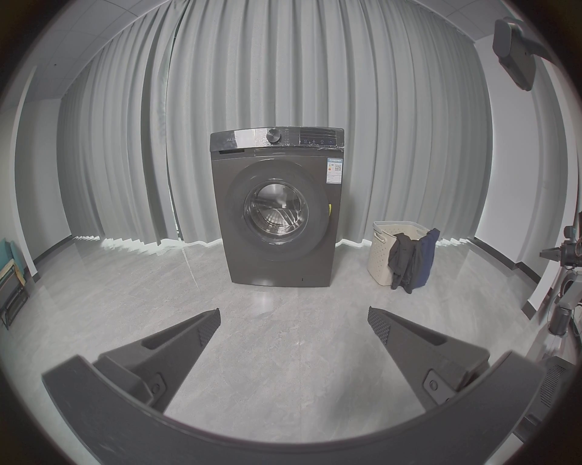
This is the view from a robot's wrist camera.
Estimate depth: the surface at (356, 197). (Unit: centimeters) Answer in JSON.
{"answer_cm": 125.4}
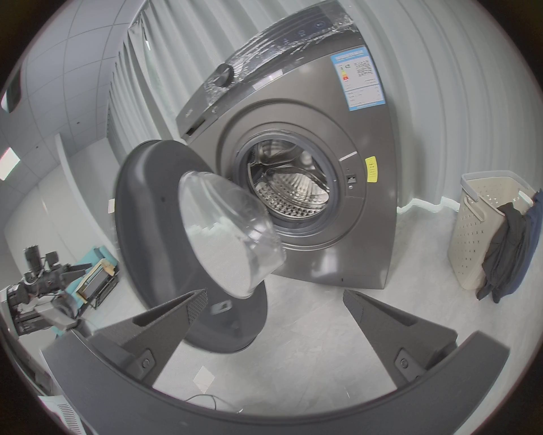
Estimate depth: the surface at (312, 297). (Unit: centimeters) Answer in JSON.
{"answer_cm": 56.5}
